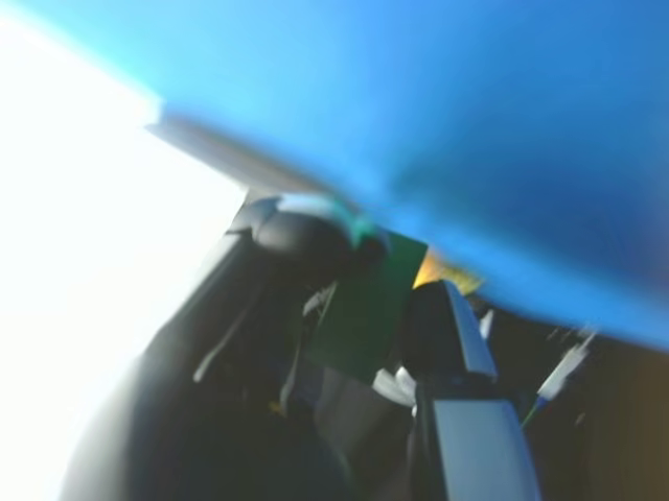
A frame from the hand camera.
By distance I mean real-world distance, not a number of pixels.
distance from point column 267, row 185 to point column 305, row 183 is roughly 2.2 cm
The estimated depth of point column 267, row 185 from the camera is 21.0 cm.
The camera sees point column 305, row 183 at a depth of 21.4 cm.
